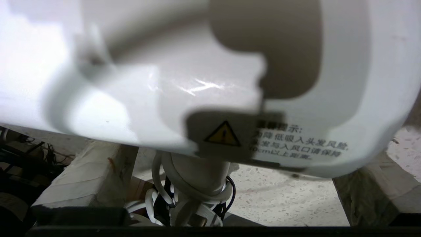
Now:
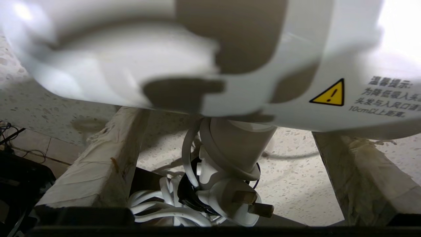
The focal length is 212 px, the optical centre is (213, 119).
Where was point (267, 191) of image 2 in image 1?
[264, 204]
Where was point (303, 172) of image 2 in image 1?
[300, 186]
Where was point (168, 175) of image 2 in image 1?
hidden
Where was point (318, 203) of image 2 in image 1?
[325, 221]
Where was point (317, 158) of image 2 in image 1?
hidden
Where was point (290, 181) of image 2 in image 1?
[288, 196]
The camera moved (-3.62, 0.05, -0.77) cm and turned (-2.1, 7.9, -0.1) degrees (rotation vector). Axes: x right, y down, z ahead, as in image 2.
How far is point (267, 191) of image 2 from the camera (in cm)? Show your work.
Match in image 1: (264, 204)
Lens distortion: small
Without the rotation = (264, 204) rotated by (2.1, -7.9, 0.1) degrees = (233, 193)
Parallax in x = 233 − 267 = -34 px
Pixels from centre = 233 − 213 = 20 px
Depth = (focal length × move right − pixels from centre × move ahead) ÷ parallax = (212 × (-3.62) − 20 × (-0.77)) ÷ (-34) = (-767.44 − (-15.4)) ÷ (-34) = -752.04 ÷ (-34) = 22.1 cm
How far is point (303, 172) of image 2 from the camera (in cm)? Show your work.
Match in image 1: (300, 186)
Lens distortion: small
Without the rotation = (300, 186) rotated by (2.1, -7.9, 0.1) degrees = (267, 175)
Parallax in x = 267 − 303 = -36 px
Pixels from centre = 267 − 213 = 54 px
Depth = (focal length × move right − pixels from centre × move ahead) ÷ parallax = (212 × (-3.62) − 54 × (-0.77)) ÷ (-36) = (-767.44 − (-41.58)) ÷ (-36) = -725.86 ÷ (-36) = 20.2 cm
